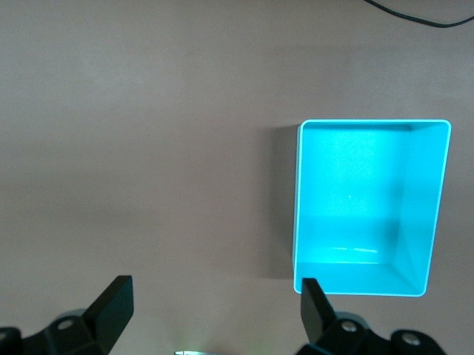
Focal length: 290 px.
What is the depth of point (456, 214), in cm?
55.0
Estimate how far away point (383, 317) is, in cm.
60.5
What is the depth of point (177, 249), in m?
0.597
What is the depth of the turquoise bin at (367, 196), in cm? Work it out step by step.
Actual span ~ 31.2 cm
Opposite edges: (367, 294), (374, 120)
Apparent span = sqrt((374 - 367)**2 + (294 - 120)**2) = 174 px
Depth = focal length * actual span / apparent span = 290 * 31.2 / 174 = 52.0 cm
